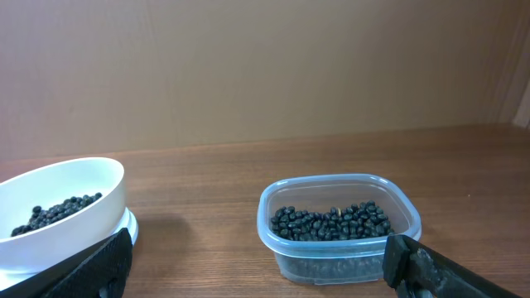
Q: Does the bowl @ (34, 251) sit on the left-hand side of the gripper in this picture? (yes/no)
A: Yes
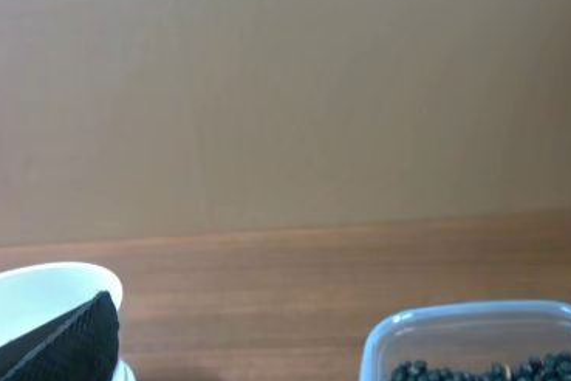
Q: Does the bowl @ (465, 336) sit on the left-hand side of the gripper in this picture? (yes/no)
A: No
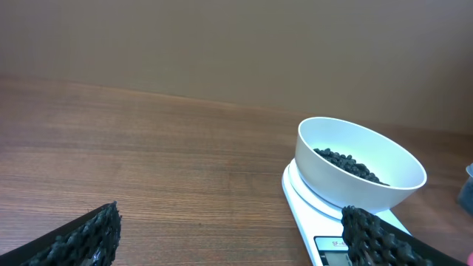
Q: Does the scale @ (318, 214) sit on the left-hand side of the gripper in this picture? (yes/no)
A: No
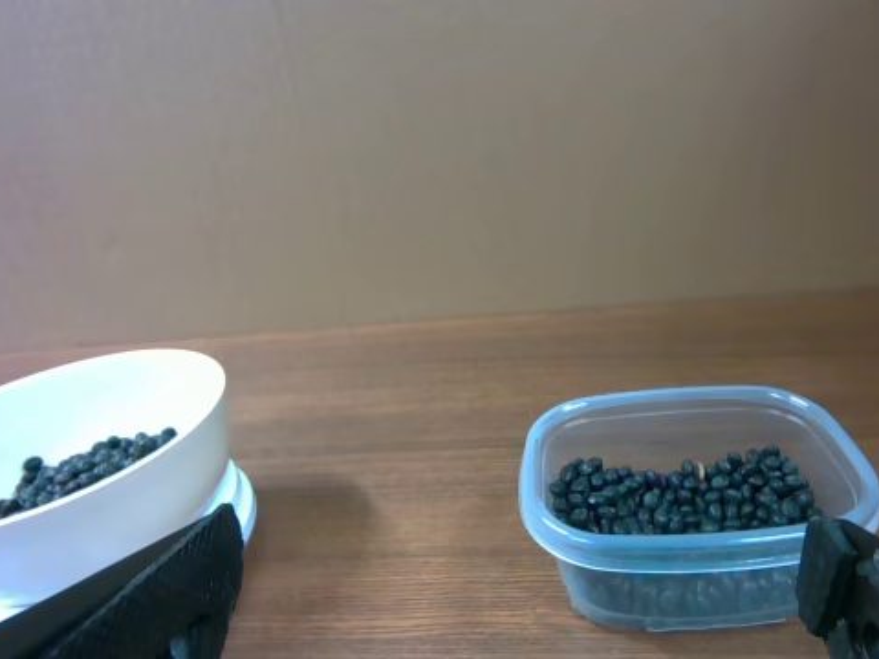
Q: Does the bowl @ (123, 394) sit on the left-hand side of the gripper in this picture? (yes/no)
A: Yes
